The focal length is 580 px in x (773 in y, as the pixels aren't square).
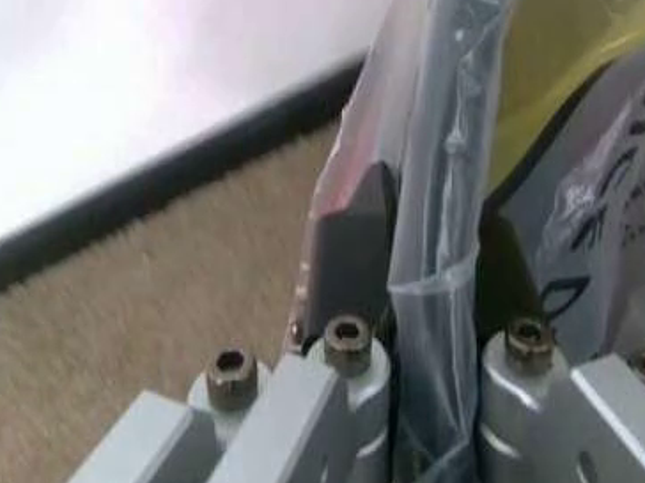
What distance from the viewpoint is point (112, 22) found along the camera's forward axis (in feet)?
1.238

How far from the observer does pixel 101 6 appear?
14.37 inches

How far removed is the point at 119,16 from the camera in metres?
0.376

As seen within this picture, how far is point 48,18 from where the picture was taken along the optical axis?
1.167 feet
